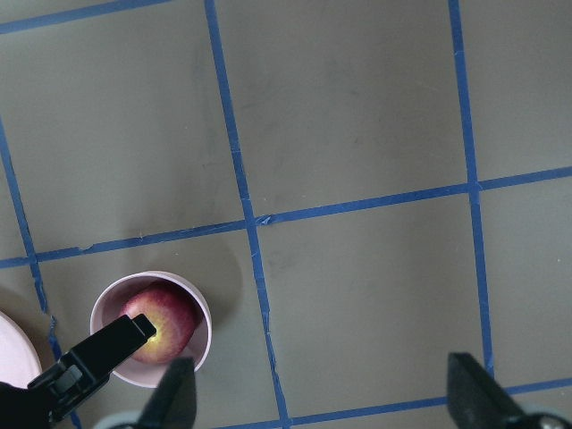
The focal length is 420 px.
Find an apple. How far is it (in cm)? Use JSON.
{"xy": [165, 303], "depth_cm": 39.7}
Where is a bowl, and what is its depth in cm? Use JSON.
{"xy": [141, 374], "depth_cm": 41.6}
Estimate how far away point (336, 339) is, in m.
0.457
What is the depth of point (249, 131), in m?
0.421
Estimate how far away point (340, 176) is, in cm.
42.7
